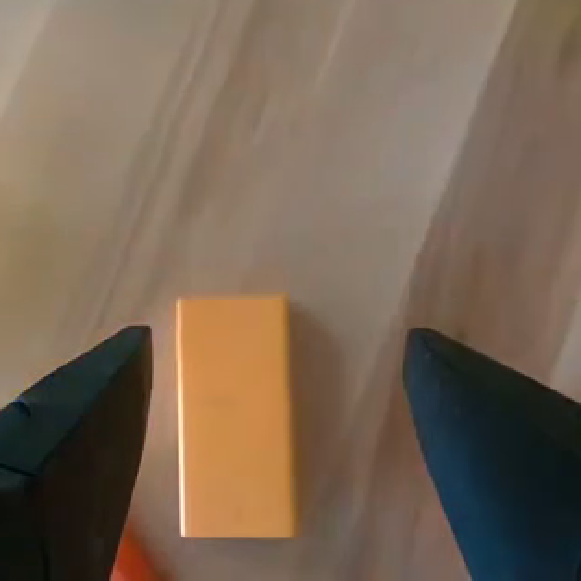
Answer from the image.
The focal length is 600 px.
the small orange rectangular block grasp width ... 1.1 in
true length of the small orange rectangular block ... 2.2 in
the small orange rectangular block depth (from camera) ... 5.7 in
